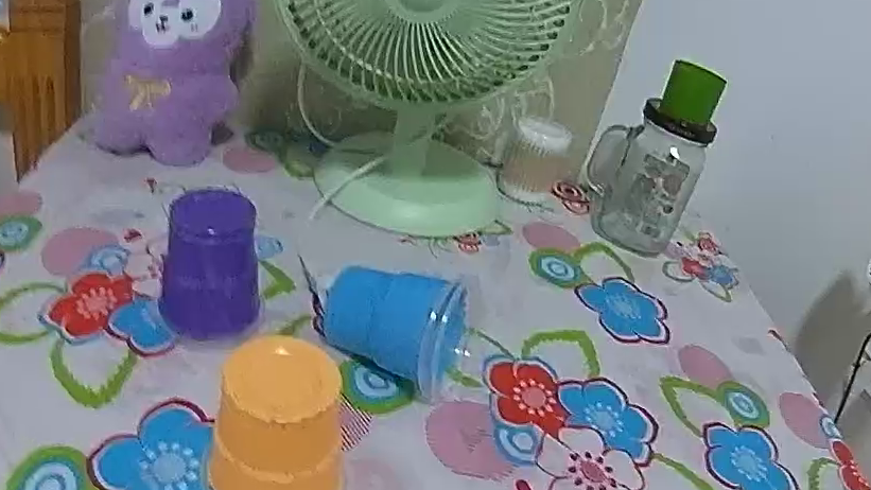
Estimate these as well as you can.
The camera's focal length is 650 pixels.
Assuming identical actual sizes, which would cover more pixels: the purple cup located at <211, 265> or the green lid? -> the purple cup
If a cover slid in from the right edge of the image, would the green lid be hidden after or before the purple plush toy? -> before
To move the view from the green desk fan over to the green lid, should the frame pan left or right? -> right
Pushing the purple plush toy from its right side in the image, would it travel toward the edge or the middle of the photo? -> the edge
